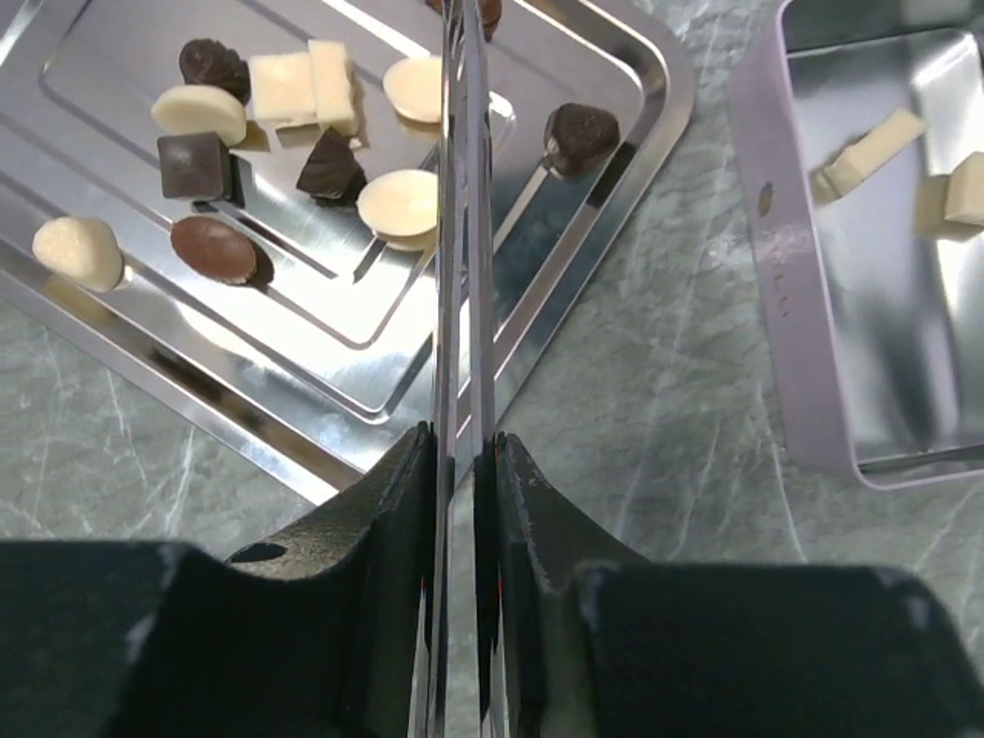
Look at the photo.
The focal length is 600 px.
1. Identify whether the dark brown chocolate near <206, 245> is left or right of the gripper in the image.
Left
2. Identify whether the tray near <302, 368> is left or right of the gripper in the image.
Left
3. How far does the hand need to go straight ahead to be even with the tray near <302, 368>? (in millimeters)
92 millimeters
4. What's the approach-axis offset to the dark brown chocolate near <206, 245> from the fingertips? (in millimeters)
122 millimeters
